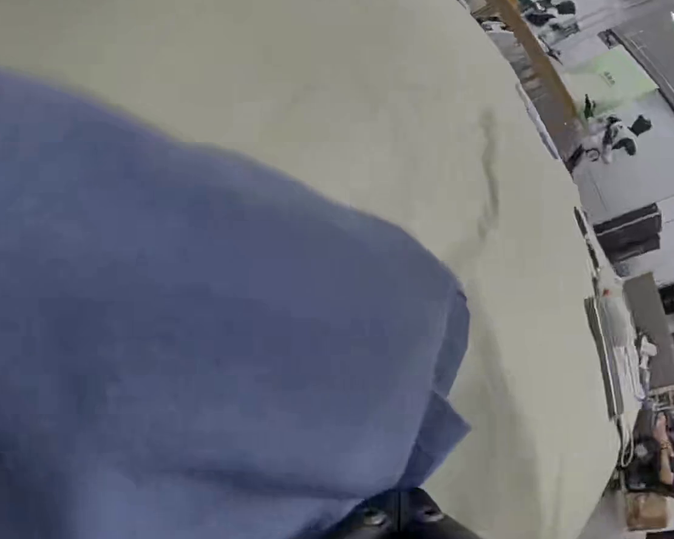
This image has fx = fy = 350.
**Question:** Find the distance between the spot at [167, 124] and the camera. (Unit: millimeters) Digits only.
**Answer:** 86

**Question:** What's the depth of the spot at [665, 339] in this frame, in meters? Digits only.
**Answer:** 2.271

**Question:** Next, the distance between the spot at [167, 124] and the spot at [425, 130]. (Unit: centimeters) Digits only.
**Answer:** 16.9

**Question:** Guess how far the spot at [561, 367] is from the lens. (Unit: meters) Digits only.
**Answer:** 0.234

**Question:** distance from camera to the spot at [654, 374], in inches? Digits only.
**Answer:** 88.6

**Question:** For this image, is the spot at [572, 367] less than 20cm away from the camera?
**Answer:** No.

